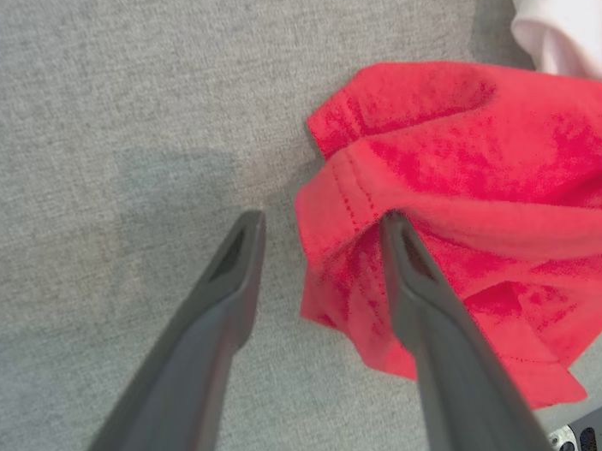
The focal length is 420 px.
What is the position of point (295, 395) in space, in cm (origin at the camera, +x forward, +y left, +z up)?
(18.1, 0.2, -7.2)

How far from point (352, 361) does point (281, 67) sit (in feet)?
0.413

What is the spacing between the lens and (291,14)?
152 mm

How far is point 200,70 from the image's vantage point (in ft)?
0.486

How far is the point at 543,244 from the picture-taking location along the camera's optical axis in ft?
0.413

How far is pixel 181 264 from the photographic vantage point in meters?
0.158

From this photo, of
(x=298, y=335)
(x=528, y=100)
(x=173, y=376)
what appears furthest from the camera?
(x=298, y=335)

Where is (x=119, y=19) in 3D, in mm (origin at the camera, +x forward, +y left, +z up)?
(140, 63, 72)

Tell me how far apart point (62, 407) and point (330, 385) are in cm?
10.5

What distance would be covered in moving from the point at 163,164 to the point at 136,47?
0.042 metres

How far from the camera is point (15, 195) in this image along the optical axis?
0.142 m

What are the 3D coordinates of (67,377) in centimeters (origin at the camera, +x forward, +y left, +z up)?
(15.7, 8.6, -5.6)

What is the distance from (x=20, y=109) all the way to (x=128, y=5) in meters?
0.051

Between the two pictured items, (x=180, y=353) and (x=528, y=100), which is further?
(x=528, y=100)

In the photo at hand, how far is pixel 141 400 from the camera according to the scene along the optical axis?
63mm

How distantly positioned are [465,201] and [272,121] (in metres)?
0.077

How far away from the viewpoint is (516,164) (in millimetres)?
133

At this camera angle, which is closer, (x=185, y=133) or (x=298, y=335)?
(x=185, y=133)

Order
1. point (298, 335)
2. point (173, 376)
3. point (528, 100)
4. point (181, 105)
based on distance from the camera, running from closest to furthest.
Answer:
point (173, 376) < point (528, 100) < point (181, 105) < point (298, 335)

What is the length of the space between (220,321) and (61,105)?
11.0 centimetres

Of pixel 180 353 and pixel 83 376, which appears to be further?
pixel 83 376

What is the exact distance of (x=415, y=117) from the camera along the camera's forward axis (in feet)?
0.480

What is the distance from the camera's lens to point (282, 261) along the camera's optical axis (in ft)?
0.546
